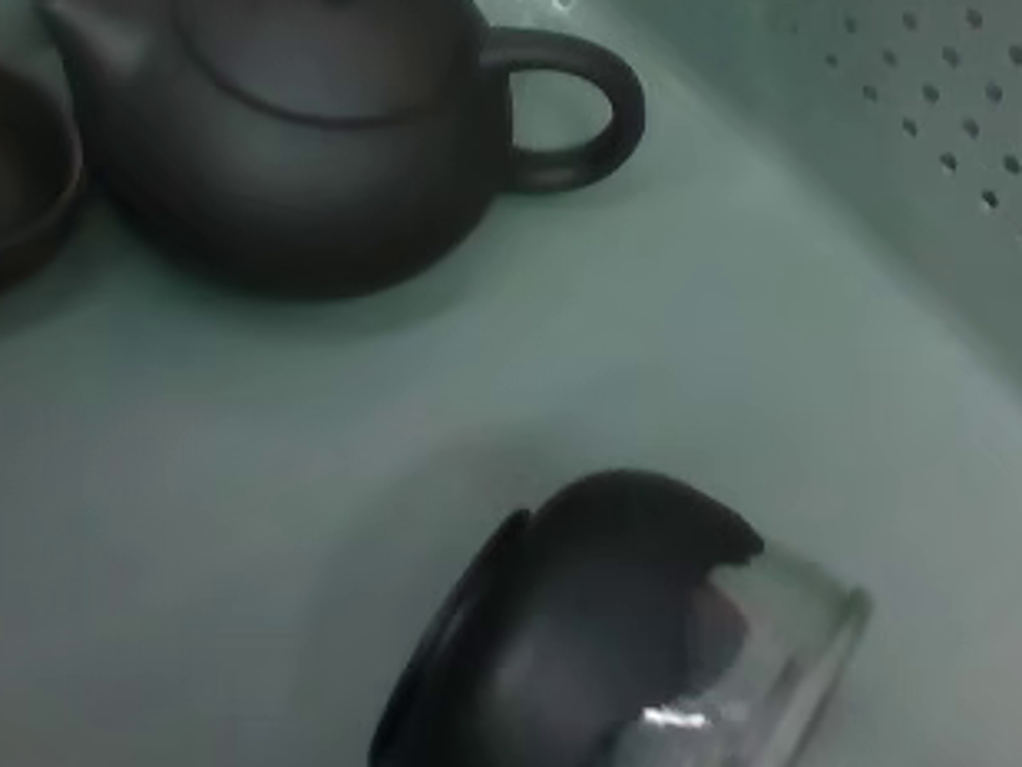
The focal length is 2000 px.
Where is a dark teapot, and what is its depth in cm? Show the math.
Location: (289, 97)
Endpoints: (98, 172), (510, 30)
Apparent size = √((510 - 98)² + (172 - 30)²) = 436 px
Physical size ≈ 8.0 cm
Distance = focal length · physical size / apparent size = 2000 · 8.0 / 436 = 36.7 cm
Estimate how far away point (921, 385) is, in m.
0.394
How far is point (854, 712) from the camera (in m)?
0.346
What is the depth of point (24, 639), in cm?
32.6
